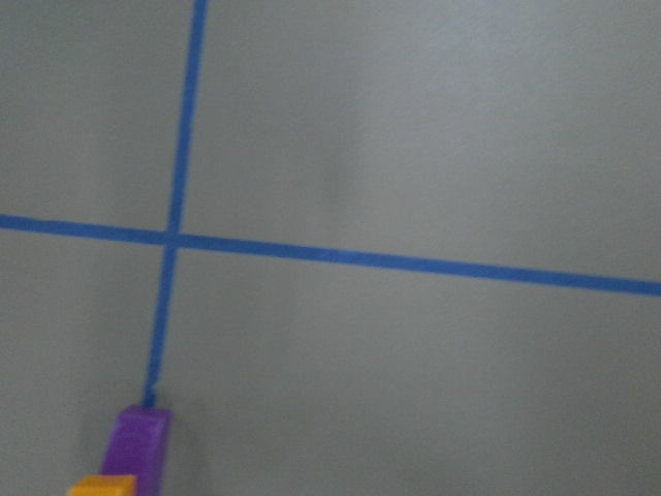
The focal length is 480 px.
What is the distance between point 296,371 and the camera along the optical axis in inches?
13.05

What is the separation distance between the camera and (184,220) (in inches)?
13.30

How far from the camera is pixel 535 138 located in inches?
13.34

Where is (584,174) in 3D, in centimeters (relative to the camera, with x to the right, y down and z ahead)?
(17.8, -5.1, 33.7)

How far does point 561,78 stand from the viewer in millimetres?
341

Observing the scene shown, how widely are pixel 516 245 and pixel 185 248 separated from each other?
0.765ft

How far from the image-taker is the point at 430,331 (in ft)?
1.090

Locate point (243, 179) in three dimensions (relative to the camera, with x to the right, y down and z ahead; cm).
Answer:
(-6.3, -4.8, 33.9)

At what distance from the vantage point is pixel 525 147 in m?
0.338

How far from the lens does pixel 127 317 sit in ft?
1.097

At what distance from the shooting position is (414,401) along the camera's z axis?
12.98 inches

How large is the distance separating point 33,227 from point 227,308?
0.491ft

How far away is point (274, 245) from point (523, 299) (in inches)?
7.00

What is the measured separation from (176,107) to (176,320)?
15.1 centimetres

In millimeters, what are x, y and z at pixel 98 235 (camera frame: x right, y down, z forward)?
(-165, -8, 337)

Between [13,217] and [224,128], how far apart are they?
0.162 metres

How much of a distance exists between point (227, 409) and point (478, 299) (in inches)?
7.49

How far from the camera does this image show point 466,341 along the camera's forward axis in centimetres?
33.2
